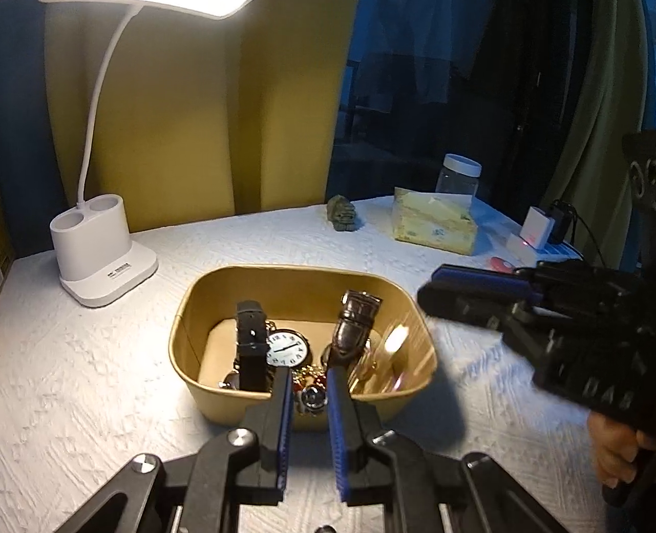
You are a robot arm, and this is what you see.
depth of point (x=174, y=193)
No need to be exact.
371 millimetres.
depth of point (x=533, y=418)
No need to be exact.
210 millimetres.
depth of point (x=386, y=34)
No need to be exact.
944 millimetres.
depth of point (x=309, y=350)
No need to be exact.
235 millimetres.
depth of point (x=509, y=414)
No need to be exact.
214 millimetres.
